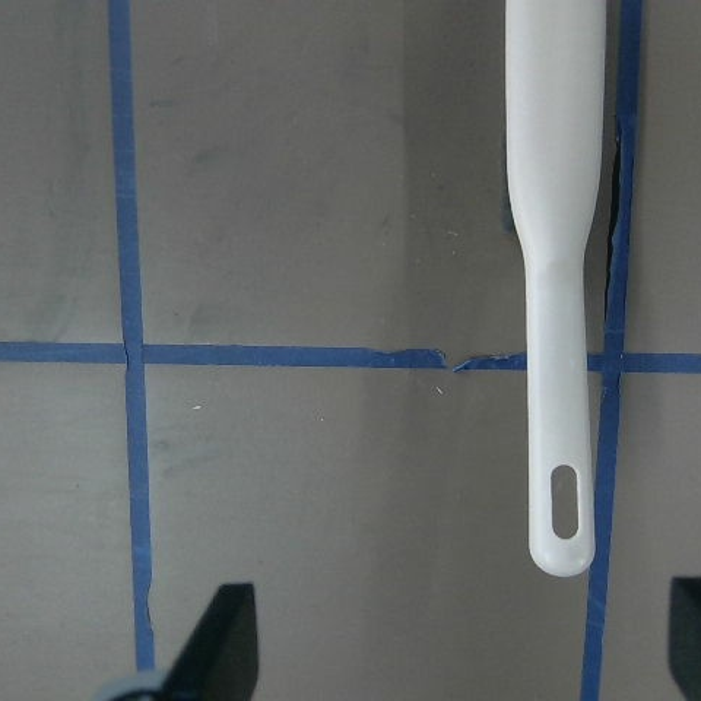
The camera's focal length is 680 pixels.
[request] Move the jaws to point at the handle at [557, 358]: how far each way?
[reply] 1.8 inches to the right and 1.8 inches up.
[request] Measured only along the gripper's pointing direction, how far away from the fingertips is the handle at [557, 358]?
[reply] 4.4 inches.
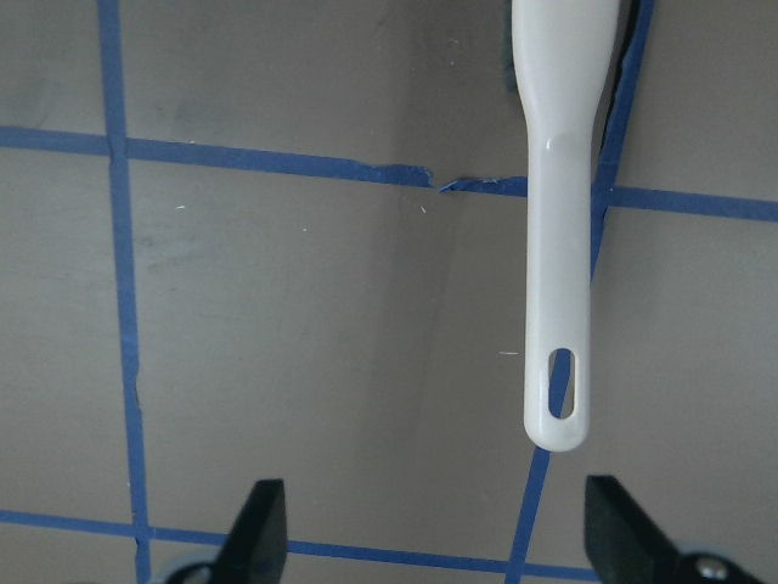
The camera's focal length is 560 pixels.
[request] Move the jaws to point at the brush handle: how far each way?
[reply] 1.9 inches to the right and 5.7 inches up.
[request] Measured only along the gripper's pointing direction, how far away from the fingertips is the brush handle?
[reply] 2.1 inches.
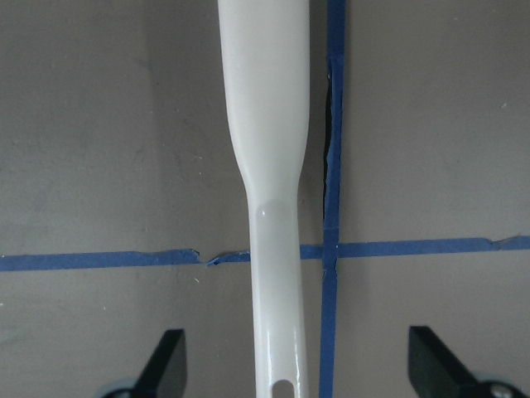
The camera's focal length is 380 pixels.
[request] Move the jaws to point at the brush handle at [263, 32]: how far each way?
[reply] 0.5 inches to the left and 5.1 inches up.
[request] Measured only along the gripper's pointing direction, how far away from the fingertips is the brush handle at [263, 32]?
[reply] 0.5 inches.
